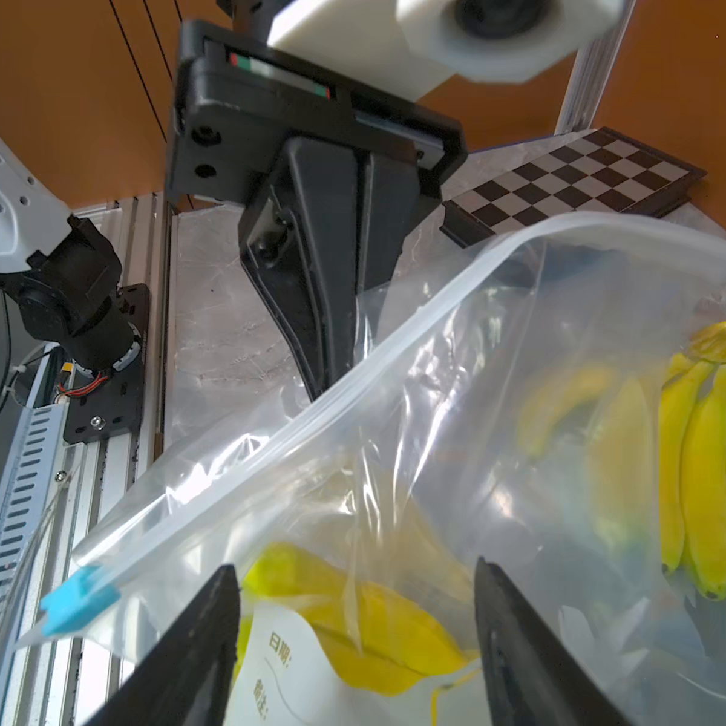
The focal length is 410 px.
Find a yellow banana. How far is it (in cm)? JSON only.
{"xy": [706, 452], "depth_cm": 32.2}
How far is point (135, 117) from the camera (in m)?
0.574
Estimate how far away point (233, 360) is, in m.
0.451
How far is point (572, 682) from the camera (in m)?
0.062
